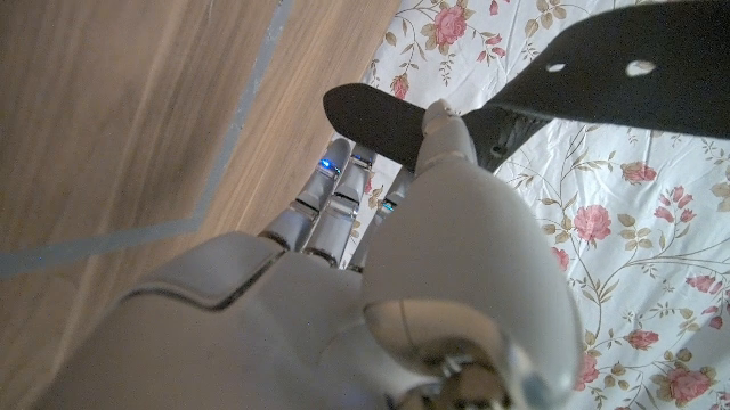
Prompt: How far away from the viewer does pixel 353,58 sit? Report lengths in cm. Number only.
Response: 40.6

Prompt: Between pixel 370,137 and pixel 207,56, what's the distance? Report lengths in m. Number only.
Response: 0.158

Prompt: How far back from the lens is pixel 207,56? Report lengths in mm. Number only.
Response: 199

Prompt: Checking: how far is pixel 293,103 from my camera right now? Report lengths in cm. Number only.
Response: 33.1

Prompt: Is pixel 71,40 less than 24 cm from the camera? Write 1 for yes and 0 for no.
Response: 1

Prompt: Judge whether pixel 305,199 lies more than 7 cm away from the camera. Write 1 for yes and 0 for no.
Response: 1

